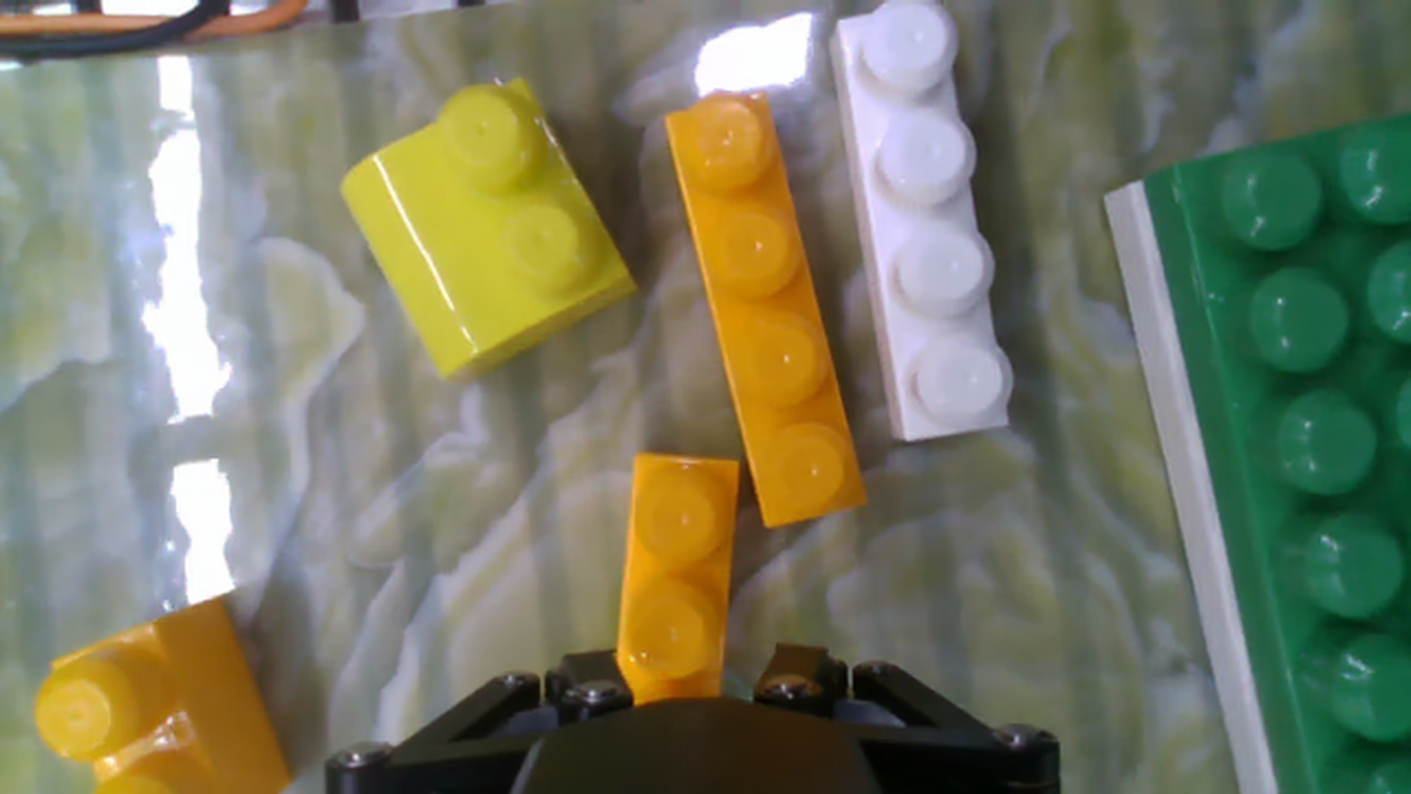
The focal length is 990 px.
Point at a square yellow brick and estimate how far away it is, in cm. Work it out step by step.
Pixel: (468, 199)
Opposite edges: (386, 277), (575, 176)
Span in pixels = √((575 − 386)² + (277 − 176)²) = 214 px
Real span ≈ 6.3 cm
Depth = focal length × real span ÷ span in pixels = 990 × 6.3 ÷ 214 = 29.1 cm
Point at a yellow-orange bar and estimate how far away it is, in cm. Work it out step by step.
Pixel: (722, 135)
Opposite edges: (712, 98), (816, 515)
Span in pixels = √((816 − 712)² + (515 − 98)²) = 430 px
Real span ≈ 12.2 cm
Depth = focal length × real span ÷ span in pixels = 990 × 12.2 ÷ 430 = 28.1 cm
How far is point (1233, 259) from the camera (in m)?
0.263
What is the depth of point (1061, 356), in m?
0.314
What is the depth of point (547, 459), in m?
0.314
